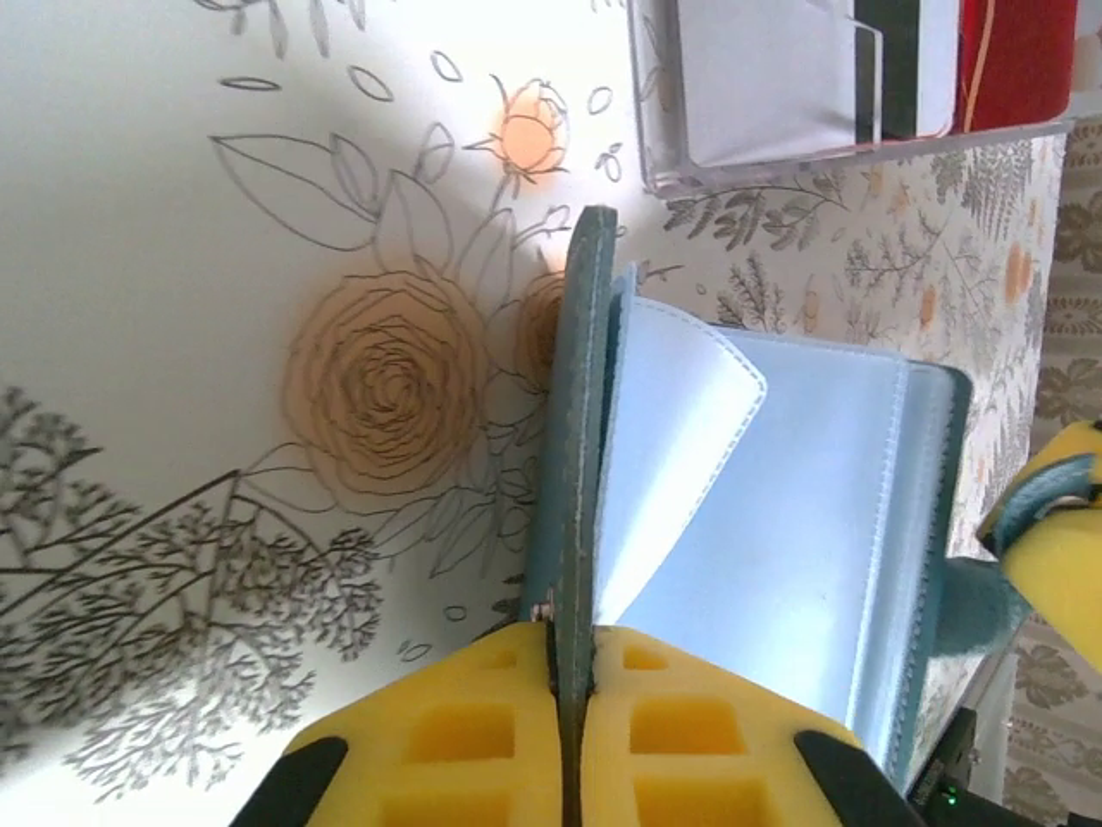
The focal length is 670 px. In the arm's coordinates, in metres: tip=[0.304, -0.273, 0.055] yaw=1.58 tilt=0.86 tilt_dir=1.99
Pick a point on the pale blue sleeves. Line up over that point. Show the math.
Pale blue sleeves: pixel (810, 500)
Where the gripper would land: (405, 585)
Error right in the image ≈ 0.059 m
Error up in the image ≈ 0.011 m
Image right, in the arm's axes = (cos(yaw), sin(yaw)) = (cos(1.58), sin(1.58)) = (-0.009, 1.000)
Image up, in the arm's axes = (-sin(yaw), cos(yaw)) = (-1.000, -0.009)
Move = error right × image right + error up × image up = 0.059 × (-0.009, 1.000) + 0.011 × (-1.000, -0.009) = (-0.012, 0.059) m
Target = tip + move = (0.304, -0.273) + (-0.012, 0.059) = (0.292, -0.214) m
Length of the move = √((-0.012)² + 0.059²) = 0.060 m
Lined up already (within 0.02 m)? 0.060 ≥ 0.02, so no
